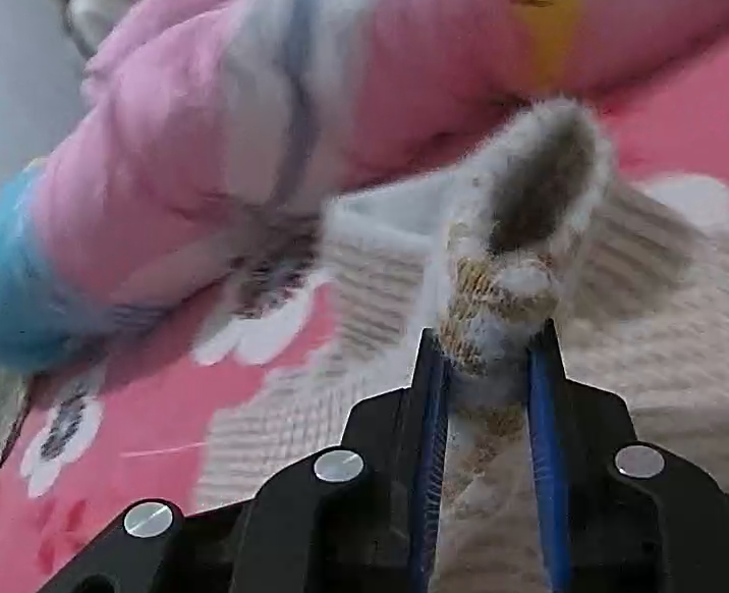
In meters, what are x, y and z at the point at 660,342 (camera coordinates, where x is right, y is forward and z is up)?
(0.141, 0.281, -0.026)

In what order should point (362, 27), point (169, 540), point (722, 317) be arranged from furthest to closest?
point (362, 27)
point (722, 317)
point (169, 540)

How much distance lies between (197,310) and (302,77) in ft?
1.152

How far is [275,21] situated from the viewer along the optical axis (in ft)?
1.646

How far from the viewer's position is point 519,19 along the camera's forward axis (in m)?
0.417

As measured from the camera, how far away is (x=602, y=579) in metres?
0.066

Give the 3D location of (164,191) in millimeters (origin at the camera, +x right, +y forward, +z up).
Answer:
(-198, 590, 96)

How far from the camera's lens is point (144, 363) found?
77.2 centimetres

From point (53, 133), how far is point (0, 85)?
353 mm

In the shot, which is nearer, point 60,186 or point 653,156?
point 653,156

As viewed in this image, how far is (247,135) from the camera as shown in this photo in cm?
54.2

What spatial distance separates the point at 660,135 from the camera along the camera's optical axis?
1.311 feet

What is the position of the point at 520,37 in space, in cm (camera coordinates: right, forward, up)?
(11.4, 43.1, 19.3)

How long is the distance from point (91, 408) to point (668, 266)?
753 millimetres

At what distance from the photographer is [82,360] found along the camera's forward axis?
94.4cm

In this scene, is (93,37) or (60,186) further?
(93,37)

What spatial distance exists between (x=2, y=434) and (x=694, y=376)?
104.5 centimetres

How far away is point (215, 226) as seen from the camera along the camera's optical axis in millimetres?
639

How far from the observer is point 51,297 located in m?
0.685

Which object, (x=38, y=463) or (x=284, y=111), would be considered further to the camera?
(x=38, y=463)

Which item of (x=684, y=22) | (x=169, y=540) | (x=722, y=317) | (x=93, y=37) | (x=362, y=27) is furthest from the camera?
(x=93, y=37)

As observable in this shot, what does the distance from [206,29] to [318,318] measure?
288 millimetres

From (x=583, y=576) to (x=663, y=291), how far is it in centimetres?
26.3
